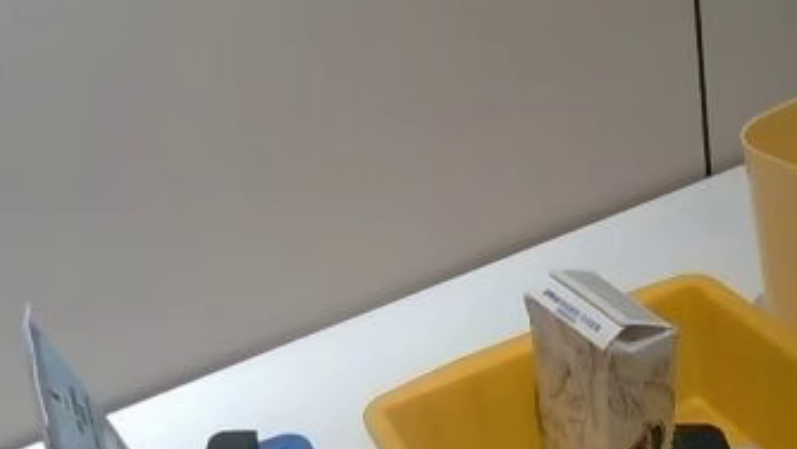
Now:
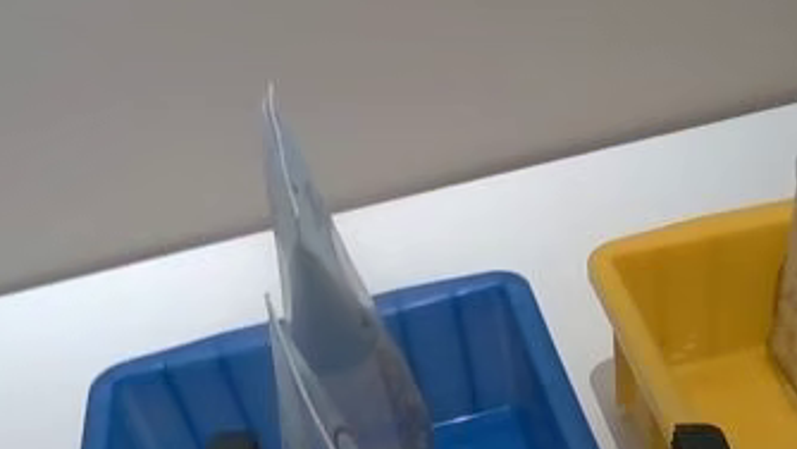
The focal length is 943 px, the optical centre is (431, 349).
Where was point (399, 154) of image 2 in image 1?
[196, 335]
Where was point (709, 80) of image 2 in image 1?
[473, 229]
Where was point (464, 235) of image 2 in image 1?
[267, 401]
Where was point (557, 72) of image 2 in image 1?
[332, 242]
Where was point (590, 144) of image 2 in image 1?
[376, 300]
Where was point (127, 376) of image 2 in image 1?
out of view
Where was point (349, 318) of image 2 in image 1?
out of view
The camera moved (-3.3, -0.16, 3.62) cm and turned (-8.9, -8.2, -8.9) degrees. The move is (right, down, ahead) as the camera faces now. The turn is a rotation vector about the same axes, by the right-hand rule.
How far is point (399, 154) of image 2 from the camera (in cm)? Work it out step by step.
Match in image 1: (196, 335)
Lens distortion: small
Without the rotation = (196, 335) rotated by (8.9, 8.2, 8.9) degrees = (349, 164)
Shift in x = 349 − 399 = -50 px
Pixels from centre = 349 − 431 = -82 px
Depth = (focal length × move right − pixels from centre × move ahead) ÷ shift = (943 × (-3.3) − (-82) × 3.62) ÷ (-50) = (-3111.9 − (-296.84)) ÷ (-50) = -2815.06 ÷ (-50) = 56.3 cm
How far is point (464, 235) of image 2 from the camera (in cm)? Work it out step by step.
Match in image 1: (267, 401)
Lens distortion: small
Without the rotation = (267, 401) rotated by (8.9, 8.2, 8.9) degrees = (408, 239)
Shift in x = 408 − 464 = -56 px
Pixels from centre = 408 − 431 = -23 px
Depth = (focal length × move right − pixels from centre × move ahead) ÷ shift = (943 × (-3.3) − (-23) × 3.62) ÷ (-56) = (-3111.9 − (-83.26)) ÷ (-56) = -3028.64 ÷ (-56) = 54.1 cm
